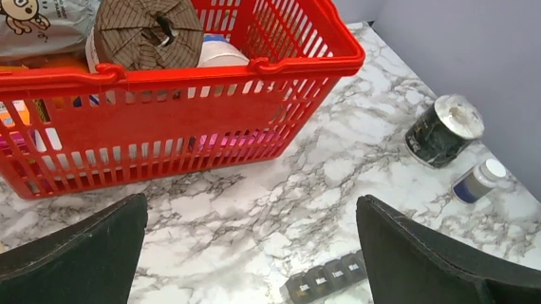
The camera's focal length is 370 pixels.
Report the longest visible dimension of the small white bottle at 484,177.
I'd guess 91 millimetres.

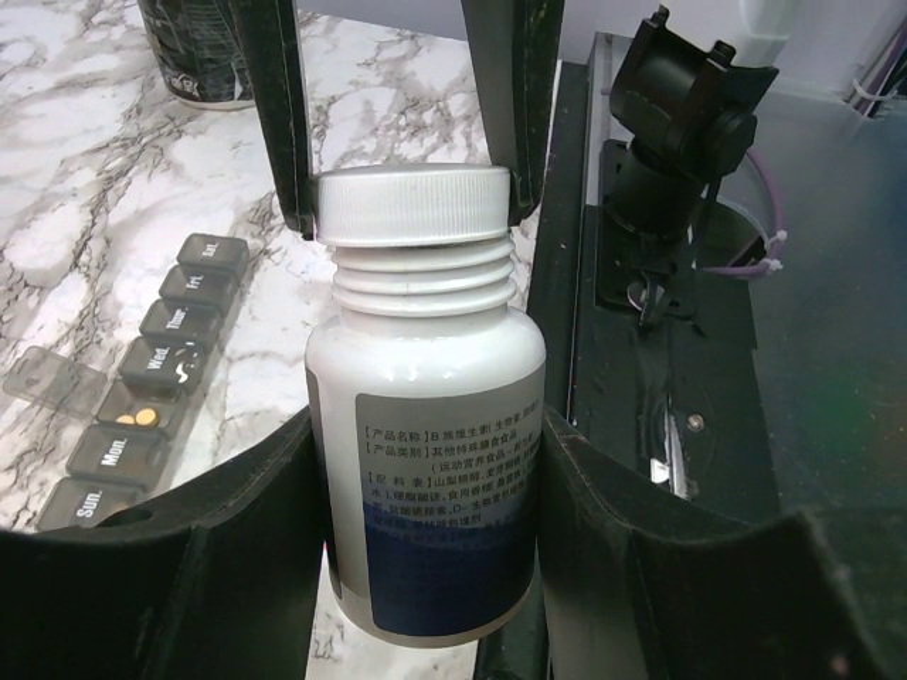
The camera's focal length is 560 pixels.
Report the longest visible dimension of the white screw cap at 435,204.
I'd guess 33 millimetres.

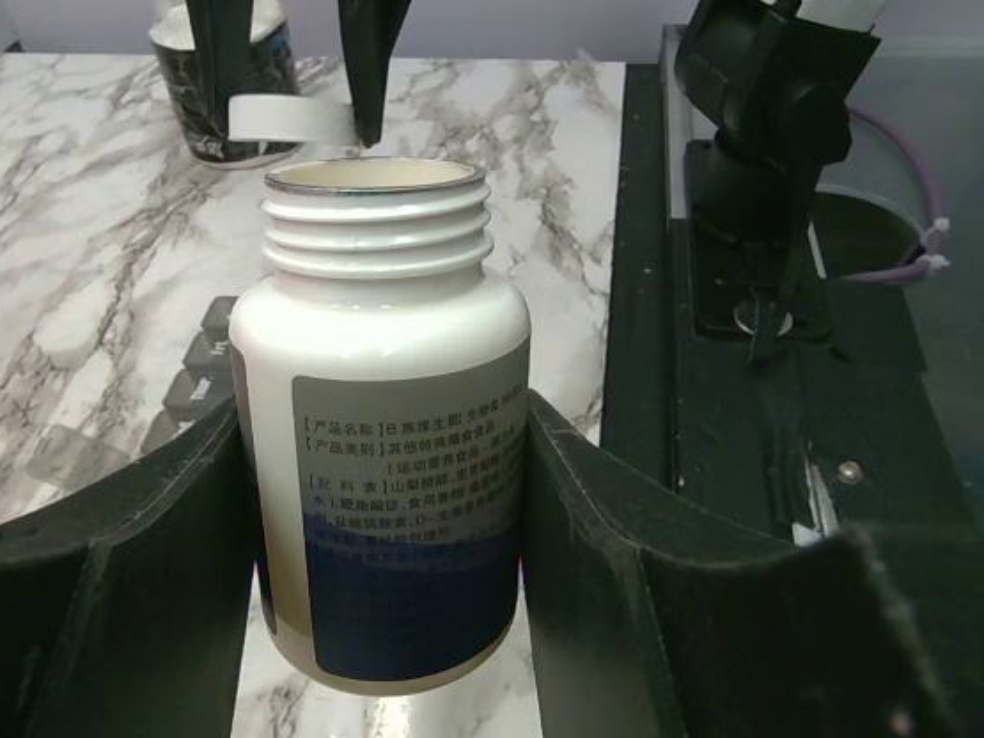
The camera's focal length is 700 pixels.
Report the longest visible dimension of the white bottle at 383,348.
I'd guess 90 millimetres.

